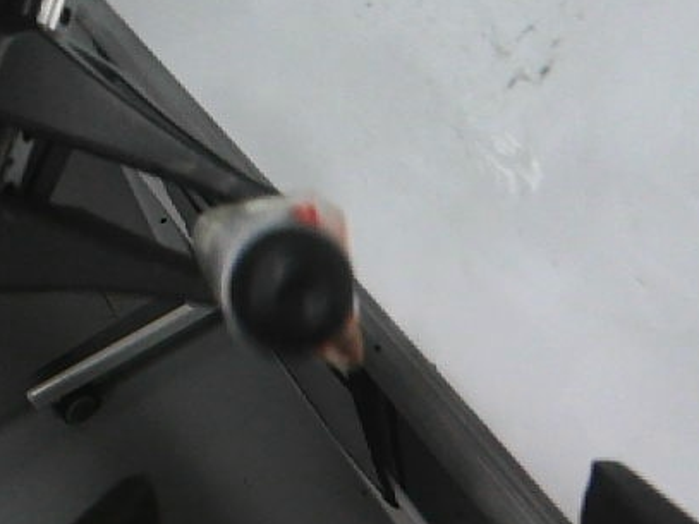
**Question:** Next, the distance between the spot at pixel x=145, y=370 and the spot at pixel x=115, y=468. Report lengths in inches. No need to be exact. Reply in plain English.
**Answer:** The Euclidean distance from the spot at pixel x=145, y=370 to the spot at pixel x=115, y=468 measures 6 inches.

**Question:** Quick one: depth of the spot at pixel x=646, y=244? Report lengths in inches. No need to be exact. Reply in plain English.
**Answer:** Relative to the camera, the spot at pixel x=646, y=244 sits at a depth of 9 inches.

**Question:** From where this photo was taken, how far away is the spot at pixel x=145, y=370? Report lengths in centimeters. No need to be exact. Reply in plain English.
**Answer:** Seen from the camera, the spot at pixel x=145, y=370 lies at a depth of 136 centimeters.

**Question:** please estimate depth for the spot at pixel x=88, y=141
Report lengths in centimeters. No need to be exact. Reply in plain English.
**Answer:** In camera coordinates, the spot at pixel x=88, y=141 has a depth of 18 centimeters.

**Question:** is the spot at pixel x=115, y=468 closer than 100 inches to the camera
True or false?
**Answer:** True.

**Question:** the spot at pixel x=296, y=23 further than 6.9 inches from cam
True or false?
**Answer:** True.

